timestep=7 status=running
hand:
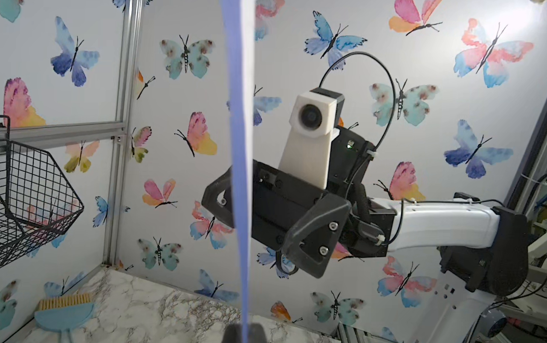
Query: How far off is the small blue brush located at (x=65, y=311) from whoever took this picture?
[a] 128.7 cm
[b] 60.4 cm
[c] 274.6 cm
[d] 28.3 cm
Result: [b] 60.4 cm
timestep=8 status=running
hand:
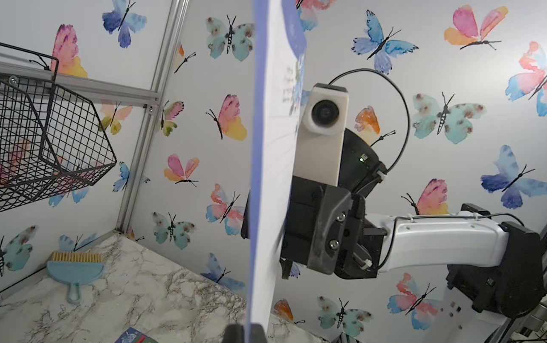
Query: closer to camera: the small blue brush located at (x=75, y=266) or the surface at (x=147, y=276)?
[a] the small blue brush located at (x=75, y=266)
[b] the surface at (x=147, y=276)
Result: [a] the small blue brush located at (x=75, y=266)
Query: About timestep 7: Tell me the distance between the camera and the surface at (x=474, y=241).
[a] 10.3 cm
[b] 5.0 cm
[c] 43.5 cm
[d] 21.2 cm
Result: [c] 43.5 cm
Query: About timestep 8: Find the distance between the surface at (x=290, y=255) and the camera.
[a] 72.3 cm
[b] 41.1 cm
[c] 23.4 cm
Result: [c] 23.4 cm
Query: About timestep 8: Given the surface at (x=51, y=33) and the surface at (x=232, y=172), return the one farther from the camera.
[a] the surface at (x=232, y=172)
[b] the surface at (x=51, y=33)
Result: [a] the surface at (x=232, y=172)
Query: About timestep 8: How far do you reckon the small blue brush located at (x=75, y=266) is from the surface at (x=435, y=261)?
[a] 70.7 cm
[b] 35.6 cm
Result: [a] 70.7 cm
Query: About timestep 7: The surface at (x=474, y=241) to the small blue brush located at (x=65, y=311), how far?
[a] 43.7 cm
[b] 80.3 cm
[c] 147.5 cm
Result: [b] 80.3 cm
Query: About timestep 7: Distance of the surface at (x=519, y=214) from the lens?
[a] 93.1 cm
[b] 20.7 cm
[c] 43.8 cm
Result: [c] 43.8 cm
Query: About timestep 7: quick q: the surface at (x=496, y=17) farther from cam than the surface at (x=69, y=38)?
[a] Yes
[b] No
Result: [a] Yes
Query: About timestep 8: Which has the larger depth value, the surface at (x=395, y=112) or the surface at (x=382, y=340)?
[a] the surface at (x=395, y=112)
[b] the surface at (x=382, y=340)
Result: [b] the surface at (x=382, y=340)
